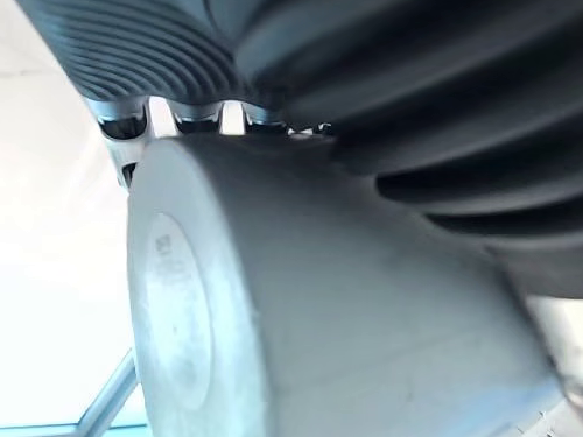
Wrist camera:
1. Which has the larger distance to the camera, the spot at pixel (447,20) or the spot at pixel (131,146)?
Looks like the spot at pixel (131,146).
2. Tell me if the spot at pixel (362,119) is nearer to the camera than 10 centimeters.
yes
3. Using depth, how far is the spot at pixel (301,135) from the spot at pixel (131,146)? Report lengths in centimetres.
I'd say 6.3 centimeters.
